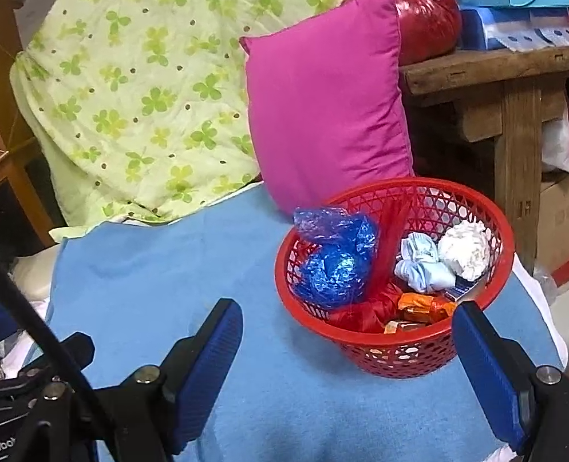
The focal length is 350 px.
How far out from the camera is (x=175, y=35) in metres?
1.04

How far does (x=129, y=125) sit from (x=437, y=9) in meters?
1.05

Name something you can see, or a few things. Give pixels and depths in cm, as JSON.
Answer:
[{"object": "wooden bench", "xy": [556, 63], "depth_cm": 42.3}, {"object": "blue blanket", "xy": [166, 281], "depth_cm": 69.9}, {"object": "crumpled blue plastic bag", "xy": [335, 264], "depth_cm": 32.9}, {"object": "magenta pillow", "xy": [326, 102], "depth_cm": 46.3}, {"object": "pale blue wad", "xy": [424, 264], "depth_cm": 31.9}, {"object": "red plastic basket", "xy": [399, 345], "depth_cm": 24.5}]

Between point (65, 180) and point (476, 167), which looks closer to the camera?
point (476, 167)

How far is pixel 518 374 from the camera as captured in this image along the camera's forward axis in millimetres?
77

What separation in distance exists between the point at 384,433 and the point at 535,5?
26.69 inches

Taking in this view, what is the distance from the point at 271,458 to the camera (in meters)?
0.32

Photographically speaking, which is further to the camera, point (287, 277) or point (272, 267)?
point (272, 267)

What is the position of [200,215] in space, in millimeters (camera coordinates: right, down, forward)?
(-228, -40, 928)

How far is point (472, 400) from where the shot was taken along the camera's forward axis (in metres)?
0.30

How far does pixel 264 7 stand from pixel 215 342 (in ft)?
2.88

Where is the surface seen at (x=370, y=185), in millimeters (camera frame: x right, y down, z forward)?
(108, -57, 429)

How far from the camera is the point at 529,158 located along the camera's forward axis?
1.786 feet

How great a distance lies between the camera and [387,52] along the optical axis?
38.6 centimetres

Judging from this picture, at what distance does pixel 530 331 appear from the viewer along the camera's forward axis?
0.34 m

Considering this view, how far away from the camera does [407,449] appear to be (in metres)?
0.30

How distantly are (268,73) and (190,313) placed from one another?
0.43 m

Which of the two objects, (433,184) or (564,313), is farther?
(564,313)
